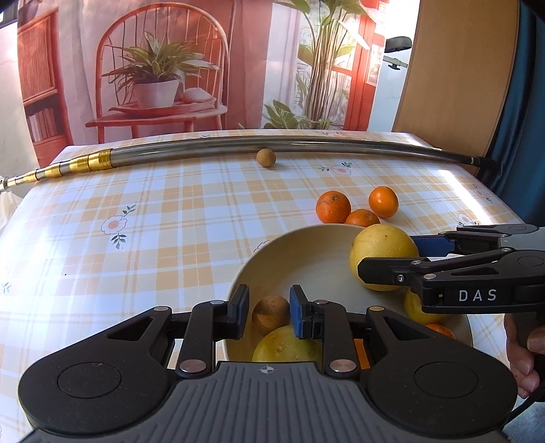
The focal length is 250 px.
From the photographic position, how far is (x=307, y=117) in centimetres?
77.8

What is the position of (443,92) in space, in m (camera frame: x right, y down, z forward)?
(0.508, -0.397, 0.522)

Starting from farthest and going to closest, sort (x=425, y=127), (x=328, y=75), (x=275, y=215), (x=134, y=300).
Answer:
(x=328, y=75) → (x=425, y=127) → (x=275, y=215) → (x=134, y=300)

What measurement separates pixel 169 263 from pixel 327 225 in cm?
14.6

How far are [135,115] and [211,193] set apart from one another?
58.6 cm

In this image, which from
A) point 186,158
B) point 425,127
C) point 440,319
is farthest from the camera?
point 425,127

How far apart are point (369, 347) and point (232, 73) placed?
77.1 cm

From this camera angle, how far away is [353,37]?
59.7cm

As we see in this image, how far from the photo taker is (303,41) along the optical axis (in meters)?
0.601

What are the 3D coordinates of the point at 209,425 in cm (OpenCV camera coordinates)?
(-1.2, 4.0, 4.0)

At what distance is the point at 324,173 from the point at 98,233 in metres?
0.309

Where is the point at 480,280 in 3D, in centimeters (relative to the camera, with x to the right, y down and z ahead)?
(10.4, 2.5, 9.0)

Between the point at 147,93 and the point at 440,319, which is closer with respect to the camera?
the point at 440,319

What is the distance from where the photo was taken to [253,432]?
0.128 ft

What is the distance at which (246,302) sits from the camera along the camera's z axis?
12.9 cm

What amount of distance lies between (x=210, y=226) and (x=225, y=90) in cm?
59.9

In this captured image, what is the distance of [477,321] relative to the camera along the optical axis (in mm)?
183

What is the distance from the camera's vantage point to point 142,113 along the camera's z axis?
662 mm

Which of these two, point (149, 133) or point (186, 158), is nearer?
point (186, 158)

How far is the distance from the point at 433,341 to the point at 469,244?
0.158 metres

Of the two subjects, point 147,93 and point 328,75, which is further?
point 328,75

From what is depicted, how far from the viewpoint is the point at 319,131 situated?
1.695 feet

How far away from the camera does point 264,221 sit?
270 mm
